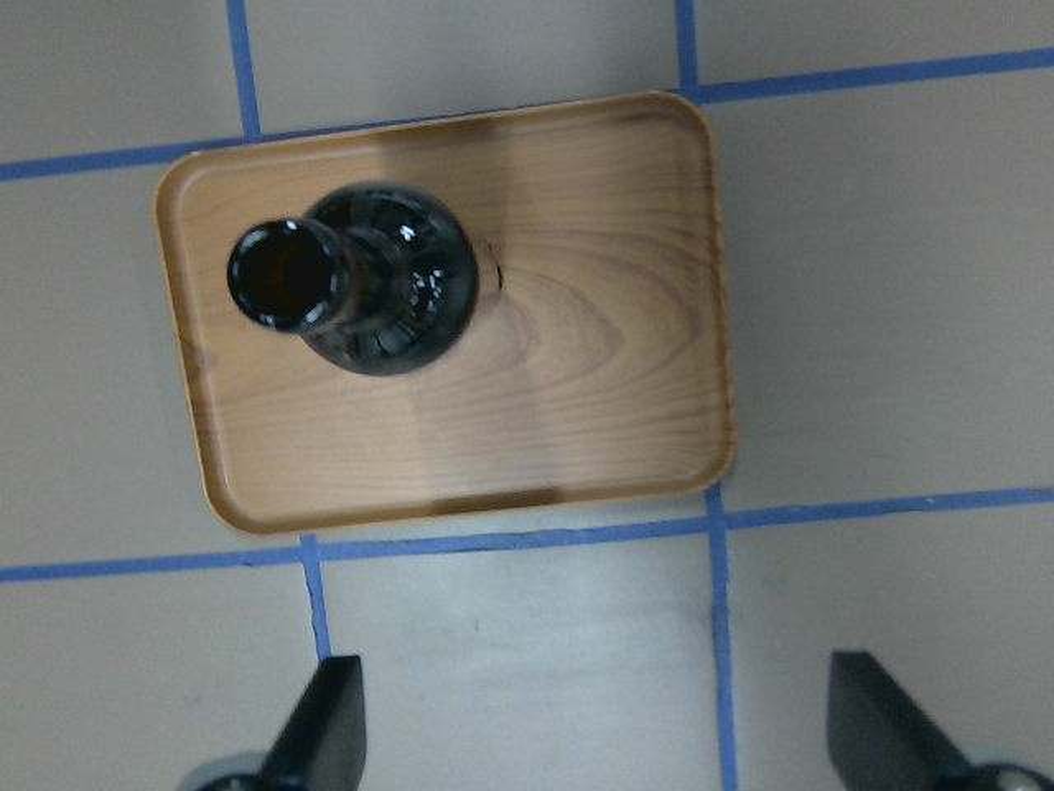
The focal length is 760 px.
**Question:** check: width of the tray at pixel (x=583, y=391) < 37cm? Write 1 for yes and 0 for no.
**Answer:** 1

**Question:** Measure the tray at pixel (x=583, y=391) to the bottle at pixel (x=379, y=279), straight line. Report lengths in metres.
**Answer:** 0.230m.

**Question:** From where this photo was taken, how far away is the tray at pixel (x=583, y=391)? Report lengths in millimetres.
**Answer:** 439mm.

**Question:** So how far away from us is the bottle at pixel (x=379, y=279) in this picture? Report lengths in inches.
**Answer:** 8.8in.

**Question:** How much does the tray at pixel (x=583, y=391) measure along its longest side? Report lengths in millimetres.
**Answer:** 312mm.

